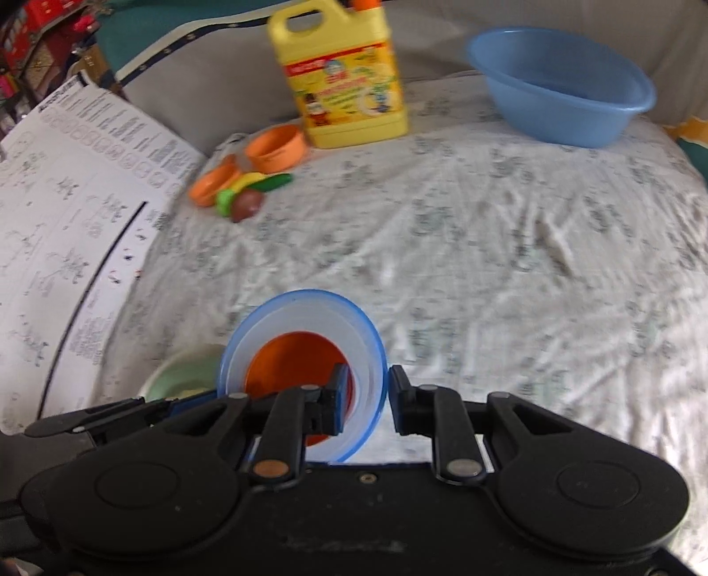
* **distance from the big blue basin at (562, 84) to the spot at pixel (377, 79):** 33 centimeters
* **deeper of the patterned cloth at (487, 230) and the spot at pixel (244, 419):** The patterned cloth at (487, 230)
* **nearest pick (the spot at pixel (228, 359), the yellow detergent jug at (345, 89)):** The spot at pixel (228, 359)
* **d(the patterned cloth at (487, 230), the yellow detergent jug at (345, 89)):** 26 centimeters
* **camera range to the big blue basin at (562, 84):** 40 centimeters
